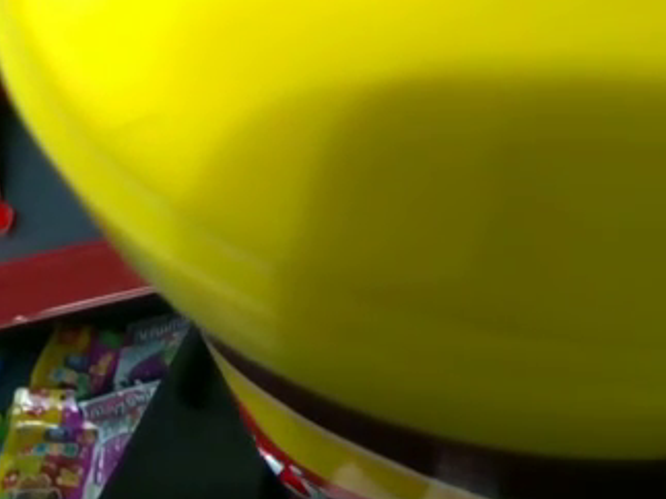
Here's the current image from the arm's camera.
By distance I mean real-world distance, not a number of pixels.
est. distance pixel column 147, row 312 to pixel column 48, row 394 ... 143 mm.
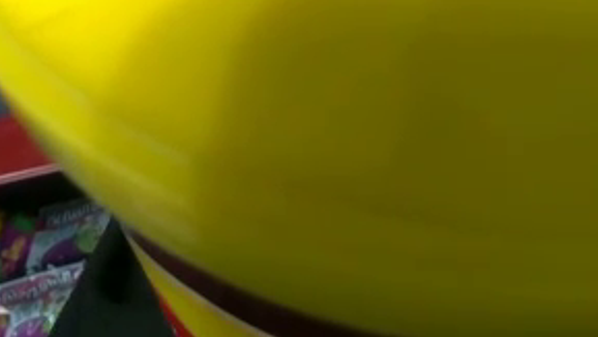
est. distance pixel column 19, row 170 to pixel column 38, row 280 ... 411 mm.
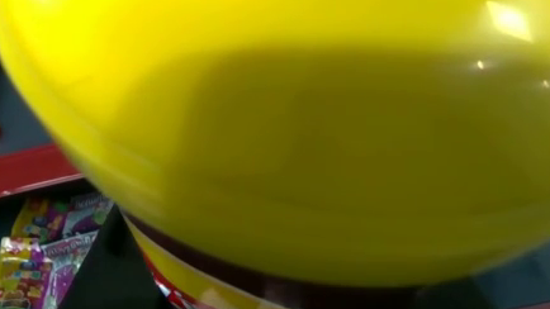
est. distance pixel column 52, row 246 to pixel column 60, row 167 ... 430 mm.
